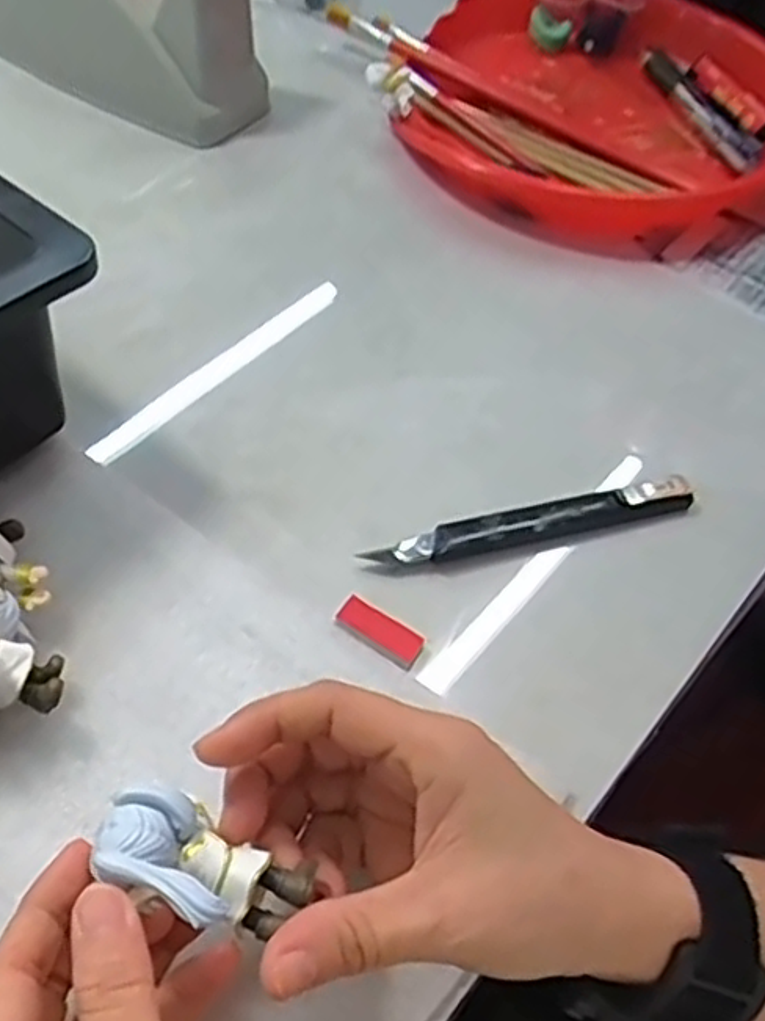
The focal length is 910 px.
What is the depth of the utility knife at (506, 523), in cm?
38.4
